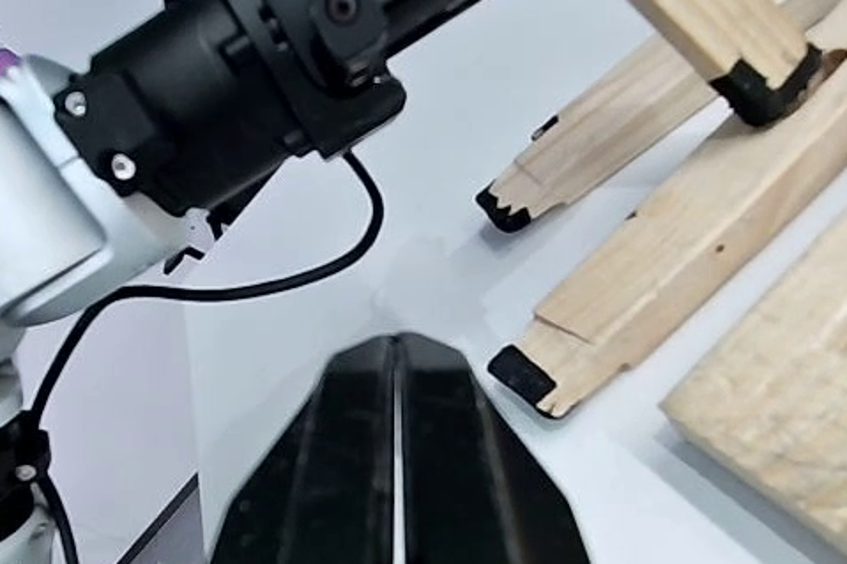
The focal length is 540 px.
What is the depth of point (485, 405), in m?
0.077
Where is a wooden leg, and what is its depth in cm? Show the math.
Location: (748, 181)
Opposite edges: (709, 137), (791, 218)
Span in pixels = √((791 − 709)² + (218 − 137)²) = 115 px
Actual span ≈ 3.8 cm
Distance = focal length × actual span / span in pixels = 540 × 3.8 / 115 = 17.8 cm
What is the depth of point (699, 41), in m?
0.156
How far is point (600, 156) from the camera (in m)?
0.234
